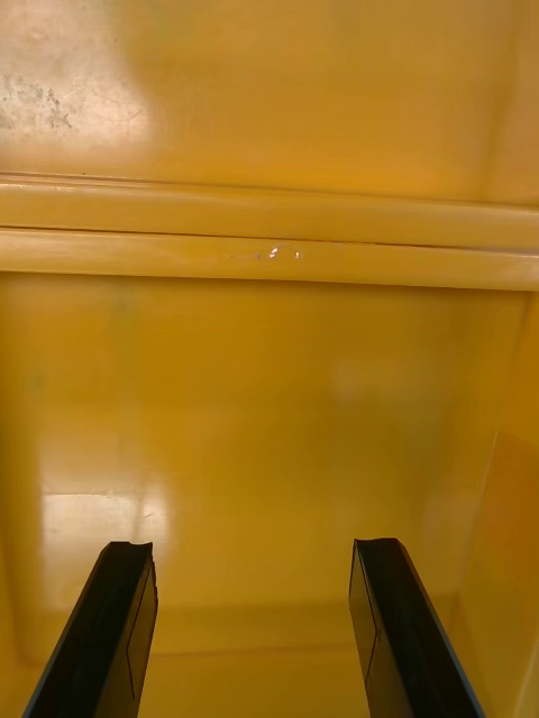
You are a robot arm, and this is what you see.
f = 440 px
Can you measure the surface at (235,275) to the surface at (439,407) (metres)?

About 0.164 metres.

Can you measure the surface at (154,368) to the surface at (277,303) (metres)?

About 0.075 metres.

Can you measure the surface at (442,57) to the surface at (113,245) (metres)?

About 0.178 metres.

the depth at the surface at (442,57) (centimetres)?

About 20.6 centimetres.

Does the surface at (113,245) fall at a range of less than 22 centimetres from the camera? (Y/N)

Y.

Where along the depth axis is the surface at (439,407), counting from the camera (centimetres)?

About 26.2 centimetres.

